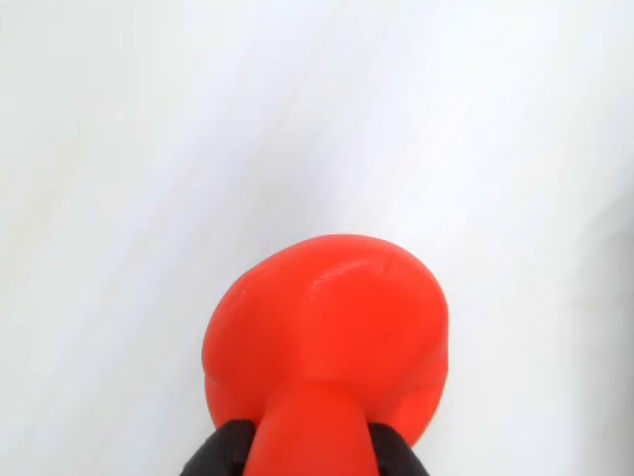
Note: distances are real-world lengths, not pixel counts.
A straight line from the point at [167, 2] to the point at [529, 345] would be 183 millimeters long.
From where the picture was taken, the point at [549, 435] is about 167 millimeters away.
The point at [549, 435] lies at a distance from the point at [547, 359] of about 25 millimeters.
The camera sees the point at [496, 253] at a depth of 182 millimeters.
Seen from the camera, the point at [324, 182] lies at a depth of 185 millimeters.
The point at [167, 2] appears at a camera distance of 197 millimeters.
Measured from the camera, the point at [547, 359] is 173 millimeters away.
